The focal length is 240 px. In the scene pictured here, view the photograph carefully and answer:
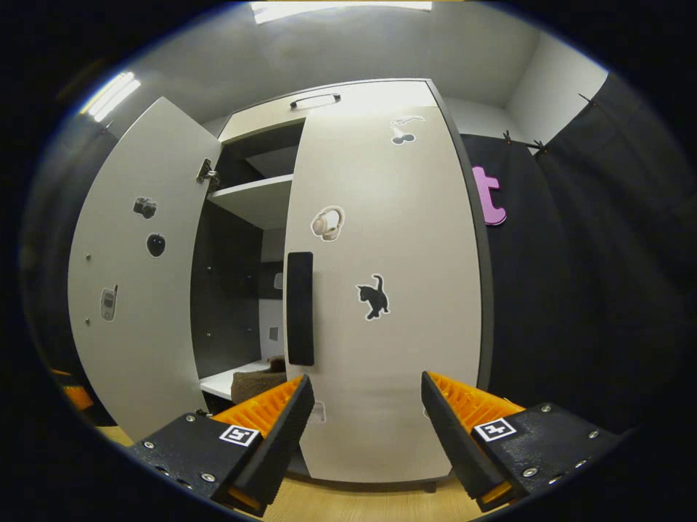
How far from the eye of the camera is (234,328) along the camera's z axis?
50.7cm

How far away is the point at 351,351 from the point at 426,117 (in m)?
0.43

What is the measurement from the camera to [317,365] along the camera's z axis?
0.26 m

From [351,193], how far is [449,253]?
15.3 cm

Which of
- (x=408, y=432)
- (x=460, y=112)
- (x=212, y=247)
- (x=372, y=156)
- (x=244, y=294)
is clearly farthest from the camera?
(x=460, y=112)

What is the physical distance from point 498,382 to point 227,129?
122.0 cm

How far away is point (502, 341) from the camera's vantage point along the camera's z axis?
0.62 metres

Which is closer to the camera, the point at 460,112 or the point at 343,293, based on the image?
the point at 343,293

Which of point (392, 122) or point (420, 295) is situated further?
point (392, 122)

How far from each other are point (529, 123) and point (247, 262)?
1944mm

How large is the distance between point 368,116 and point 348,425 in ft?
1.80

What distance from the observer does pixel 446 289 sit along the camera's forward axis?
0.25m

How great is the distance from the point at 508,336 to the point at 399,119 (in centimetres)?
79.6

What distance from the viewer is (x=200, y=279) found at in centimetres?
40.0

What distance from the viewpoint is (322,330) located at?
0.868 ft

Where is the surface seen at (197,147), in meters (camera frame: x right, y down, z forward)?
(-0.312, -0.262, 0.341)

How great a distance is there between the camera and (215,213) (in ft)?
1.47

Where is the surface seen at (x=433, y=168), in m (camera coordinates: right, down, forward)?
(0.117, -0.148, 0.284)

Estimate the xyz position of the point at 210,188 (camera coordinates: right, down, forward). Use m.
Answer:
(-0.300, -0.180, 0.416)

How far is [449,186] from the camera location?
10.78 inches

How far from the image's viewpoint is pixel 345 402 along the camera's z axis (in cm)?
24.0

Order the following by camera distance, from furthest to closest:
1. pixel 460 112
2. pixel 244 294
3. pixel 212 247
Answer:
1. pixel 460 112
2. pixel 244 294
3. pixel 212 247
